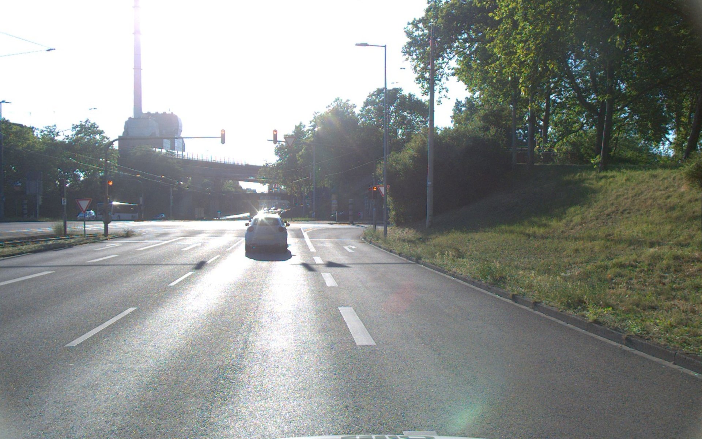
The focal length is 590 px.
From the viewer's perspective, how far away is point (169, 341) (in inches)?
279

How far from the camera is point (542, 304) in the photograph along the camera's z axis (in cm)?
1040

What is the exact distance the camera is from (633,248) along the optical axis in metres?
15.2

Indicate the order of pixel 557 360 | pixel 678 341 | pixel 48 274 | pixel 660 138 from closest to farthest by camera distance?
1. pixel 557 360
2. pixel 678 341
3. pixel 48 274
4. pixel 660 138

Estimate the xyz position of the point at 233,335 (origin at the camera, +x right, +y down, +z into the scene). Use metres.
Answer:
(-1.58, 1.45, 7.52)

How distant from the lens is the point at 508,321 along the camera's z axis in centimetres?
901

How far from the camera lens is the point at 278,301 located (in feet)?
35.0

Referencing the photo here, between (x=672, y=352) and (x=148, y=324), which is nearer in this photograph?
(x=672, y=352)

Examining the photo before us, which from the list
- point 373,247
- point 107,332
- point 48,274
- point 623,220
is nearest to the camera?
point 107,332

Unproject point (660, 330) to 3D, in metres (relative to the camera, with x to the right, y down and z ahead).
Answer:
(3.97, 1.43, 7.72)

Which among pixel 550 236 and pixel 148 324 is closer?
pixel 148 324

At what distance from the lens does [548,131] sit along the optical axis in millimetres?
56152

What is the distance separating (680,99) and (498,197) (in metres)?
28.5

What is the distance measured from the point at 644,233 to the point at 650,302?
731 centimetres

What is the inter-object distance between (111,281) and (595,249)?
12.4 m

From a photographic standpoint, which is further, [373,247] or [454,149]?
[454,149]

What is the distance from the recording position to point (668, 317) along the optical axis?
882 centimetres

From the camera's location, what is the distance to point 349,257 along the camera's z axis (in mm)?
21695

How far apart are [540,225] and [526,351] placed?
1690cm

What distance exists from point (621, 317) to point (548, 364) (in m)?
3.02

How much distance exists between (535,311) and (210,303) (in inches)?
221

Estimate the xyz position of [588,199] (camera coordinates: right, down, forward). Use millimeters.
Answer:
(9741, -670, 24771)

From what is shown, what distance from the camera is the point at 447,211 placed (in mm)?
37665
